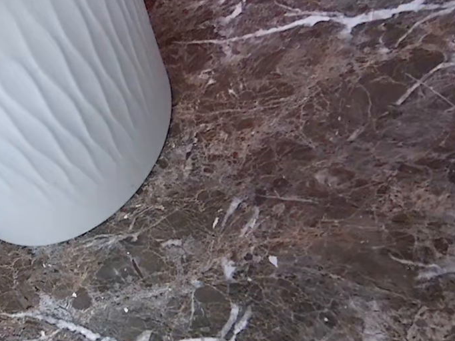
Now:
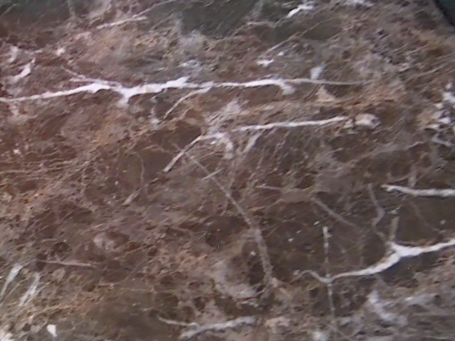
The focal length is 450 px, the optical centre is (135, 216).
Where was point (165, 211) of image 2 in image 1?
[397, 147]
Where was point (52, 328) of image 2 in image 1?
[273, 259]
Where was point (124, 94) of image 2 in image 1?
[346, 24]
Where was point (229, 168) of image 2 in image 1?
out of view
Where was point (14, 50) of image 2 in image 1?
out of view
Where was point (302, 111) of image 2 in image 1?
out of view
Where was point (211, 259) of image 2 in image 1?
out of view
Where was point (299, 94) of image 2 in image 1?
out of view
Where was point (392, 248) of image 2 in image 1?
out of view
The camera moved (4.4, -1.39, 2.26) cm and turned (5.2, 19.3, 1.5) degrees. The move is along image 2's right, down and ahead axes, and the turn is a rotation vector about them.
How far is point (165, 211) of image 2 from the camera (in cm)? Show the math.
Match in image 1: (397, 147)
Lens distortion: small, but non-square pixels can throw off triangulation
Depth by eye ≈ 32.6 cm
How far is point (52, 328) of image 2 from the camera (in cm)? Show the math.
Match in image 1: (273, 259)
Lens distortion: small, but non-square pixels can throw off triangulation
Depth by eye ≈ 29.4 cm
